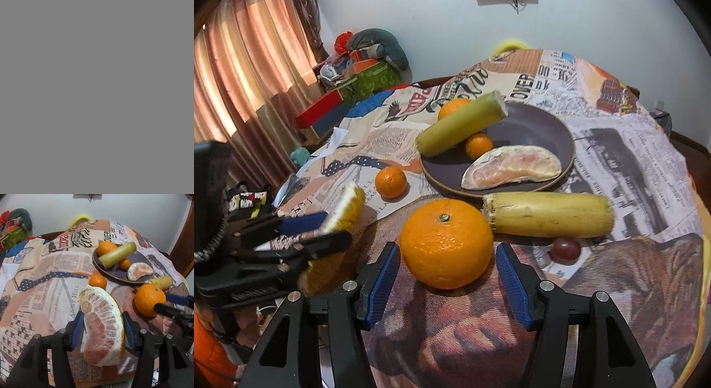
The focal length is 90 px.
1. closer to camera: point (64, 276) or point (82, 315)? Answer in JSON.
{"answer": "point (82, 315)"}
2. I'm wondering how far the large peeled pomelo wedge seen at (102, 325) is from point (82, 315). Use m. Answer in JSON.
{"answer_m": 0.028}
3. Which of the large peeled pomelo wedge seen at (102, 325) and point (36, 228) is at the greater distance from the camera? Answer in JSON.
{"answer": "point (36, 228)"}
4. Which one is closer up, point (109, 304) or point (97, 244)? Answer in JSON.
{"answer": "point (109, 304)"}
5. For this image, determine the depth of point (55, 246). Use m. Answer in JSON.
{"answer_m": 0.293}
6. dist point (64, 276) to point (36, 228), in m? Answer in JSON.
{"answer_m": 1.577}
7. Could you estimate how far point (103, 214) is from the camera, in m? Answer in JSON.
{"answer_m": 1.046}
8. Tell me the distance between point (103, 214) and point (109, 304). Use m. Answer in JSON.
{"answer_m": 1.520}
